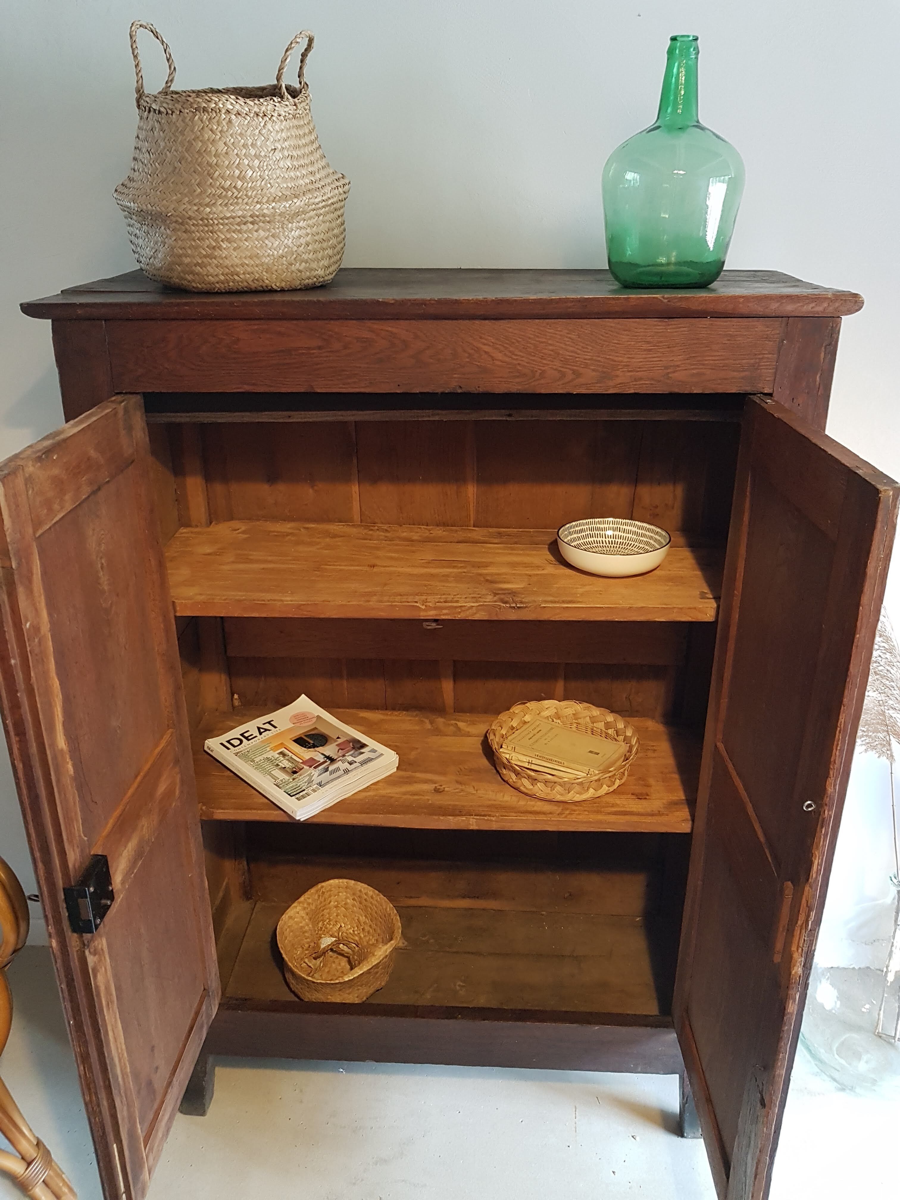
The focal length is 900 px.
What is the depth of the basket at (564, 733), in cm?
156.7
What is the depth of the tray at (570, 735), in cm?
156.7
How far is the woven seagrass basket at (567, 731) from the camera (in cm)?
156.7
